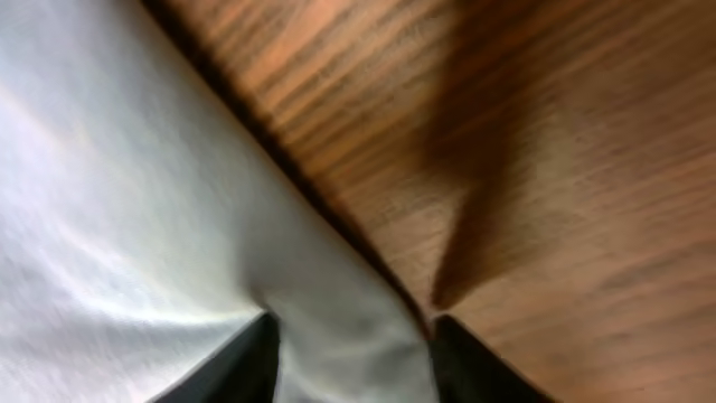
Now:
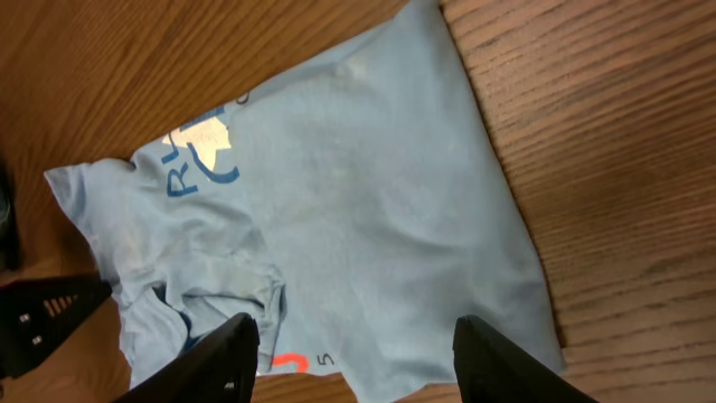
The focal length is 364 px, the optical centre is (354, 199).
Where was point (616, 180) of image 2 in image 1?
[529, 124]
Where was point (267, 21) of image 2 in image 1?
out of view
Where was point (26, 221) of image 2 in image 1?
out of view
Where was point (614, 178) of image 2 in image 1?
[524, 120]
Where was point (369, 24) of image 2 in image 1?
out of view
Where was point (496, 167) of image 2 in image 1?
[259, 145]
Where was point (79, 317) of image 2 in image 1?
out of view
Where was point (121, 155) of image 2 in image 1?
out of view
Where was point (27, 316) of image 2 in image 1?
out of view
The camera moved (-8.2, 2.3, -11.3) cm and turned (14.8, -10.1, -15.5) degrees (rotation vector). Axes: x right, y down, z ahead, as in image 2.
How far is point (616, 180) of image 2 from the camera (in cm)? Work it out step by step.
In image 1: (529, 124)
Lens distortion: small
Without the rotation = (529, 124) rotated by (-14.8, 10.1, 15.5) degrees = (618, 279)
Parallax in y = 279 - 180 = 99 px
Pixels from centre = 279 - 199 = 80 px
Depth = (focal length * move down - pixels from centre * move ahead) / parallax = (364 * 2.3 - 80 * (-11.3)) / 99 = (837.2 - (-904)) / 99 = 1741.2 / 99 = 17.6 cm
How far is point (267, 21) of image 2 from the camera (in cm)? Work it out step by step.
In image 1: out of view, so can't triangulate
Depth: about 24.7 cm
